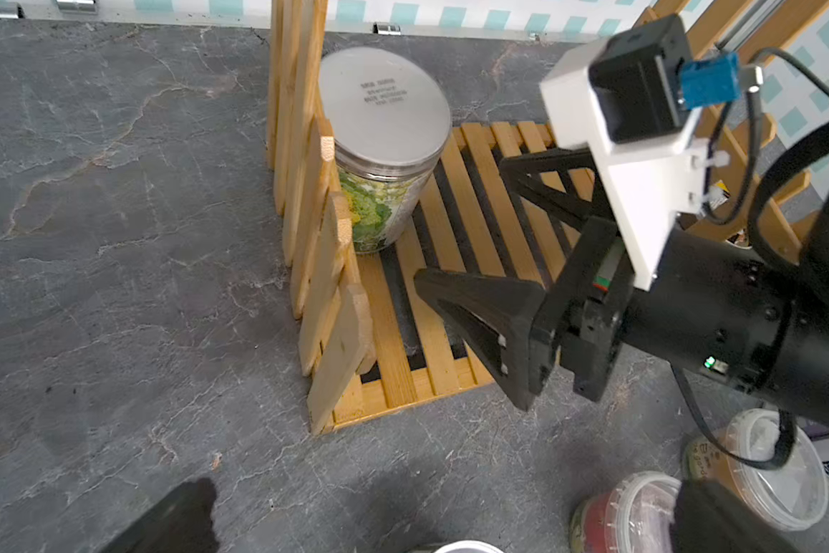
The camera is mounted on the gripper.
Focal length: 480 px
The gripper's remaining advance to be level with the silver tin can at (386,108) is 0.217 m.
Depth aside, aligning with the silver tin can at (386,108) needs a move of 0.030 m left and 0.026 m up.
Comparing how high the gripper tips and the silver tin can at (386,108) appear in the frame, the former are lower.
